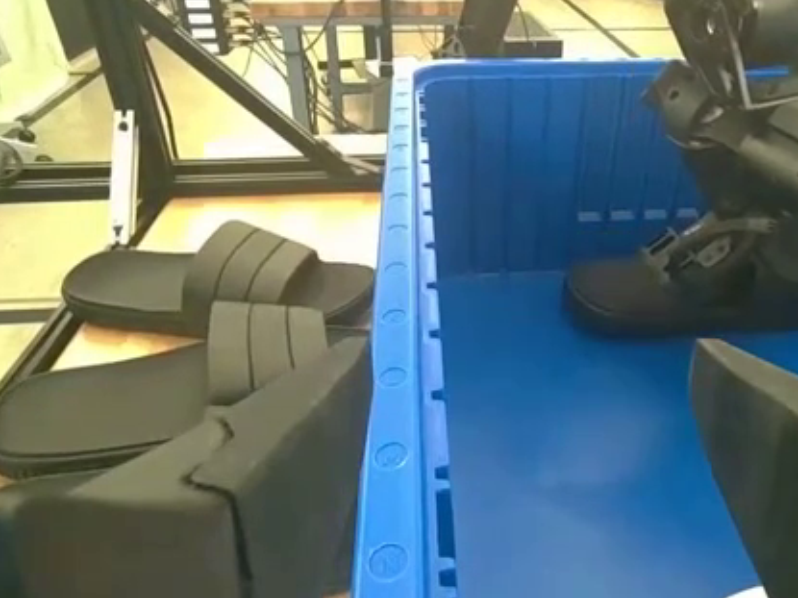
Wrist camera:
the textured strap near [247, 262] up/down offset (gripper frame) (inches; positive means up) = -5
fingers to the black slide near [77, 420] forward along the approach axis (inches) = 10
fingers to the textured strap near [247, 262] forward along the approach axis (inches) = 15
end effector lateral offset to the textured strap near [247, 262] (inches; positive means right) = -8
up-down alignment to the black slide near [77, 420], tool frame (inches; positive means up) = -7
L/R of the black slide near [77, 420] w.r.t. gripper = left
